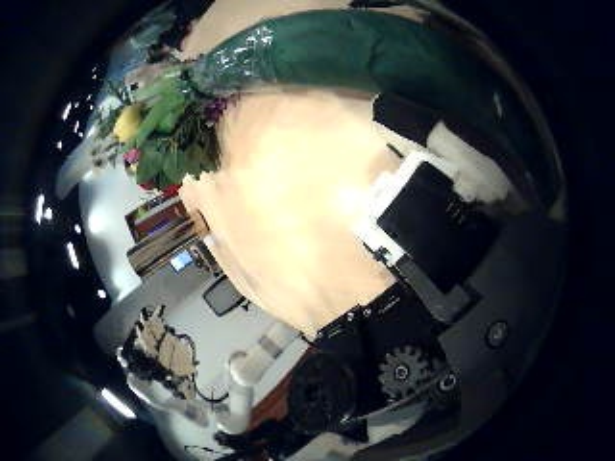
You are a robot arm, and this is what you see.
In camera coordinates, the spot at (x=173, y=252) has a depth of 34.6 cm.
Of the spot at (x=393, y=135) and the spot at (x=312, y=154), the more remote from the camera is the spot at (x=312, y=154).
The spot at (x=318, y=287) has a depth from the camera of 18.4 cm.
